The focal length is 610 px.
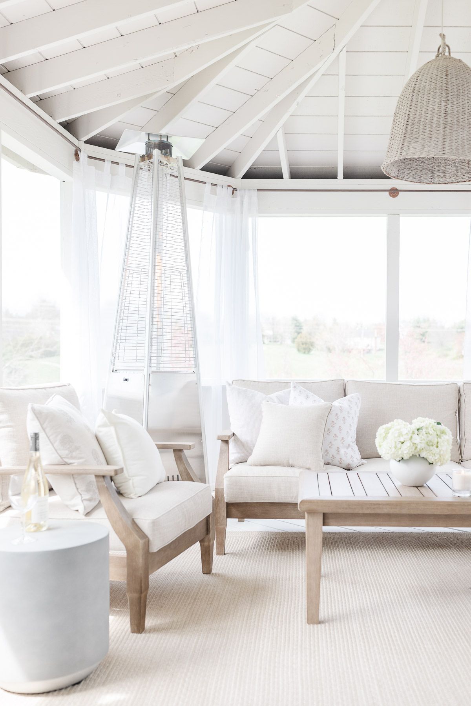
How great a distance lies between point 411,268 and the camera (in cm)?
531

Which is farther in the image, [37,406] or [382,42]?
[382,42]

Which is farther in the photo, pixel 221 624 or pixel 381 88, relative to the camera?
pixel 381 88

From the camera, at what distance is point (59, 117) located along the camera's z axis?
380cm

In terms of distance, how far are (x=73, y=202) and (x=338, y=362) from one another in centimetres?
263

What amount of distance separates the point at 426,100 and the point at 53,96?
7.63 ft

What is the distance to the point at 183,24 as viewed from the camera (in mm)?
3246

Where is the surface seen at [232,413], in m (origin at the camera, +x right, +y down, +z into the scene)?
(-0.02, 0.38, 3.87)

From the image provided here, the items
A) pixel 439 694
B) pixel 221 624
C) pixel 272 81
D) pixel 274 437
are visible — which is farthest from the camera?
pixel 272 81

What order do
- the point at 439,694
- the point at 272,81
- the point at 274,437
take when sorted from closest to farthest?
the point at 439,694
the point at 274,437
the point at 272,81

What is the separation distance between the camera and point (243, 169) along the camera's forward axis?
5102 mm

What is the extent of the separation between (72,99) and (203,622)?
10.2 ft

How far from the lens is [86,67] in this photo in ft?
11.1

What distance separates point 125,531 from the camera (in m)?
2.33

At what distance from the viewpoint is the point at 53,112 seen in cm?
380

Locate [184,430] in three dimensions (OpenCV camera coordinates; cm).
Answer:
(-34, 52, 407)

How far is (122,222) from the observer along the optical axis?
14.4 feet

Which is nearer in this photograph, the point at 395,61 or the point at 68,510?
the point at 68,510

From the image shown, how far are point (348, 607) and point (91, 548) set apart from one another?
1217 millimetres

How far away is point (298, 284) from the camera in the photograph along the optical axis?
5426 millimetres

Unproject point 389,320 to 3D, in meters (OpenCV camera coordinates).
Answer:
(1.33, -0.28, 5.23)

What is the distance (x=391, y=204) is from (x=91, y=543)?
13.7 feet

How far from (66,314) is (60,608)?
255 cm
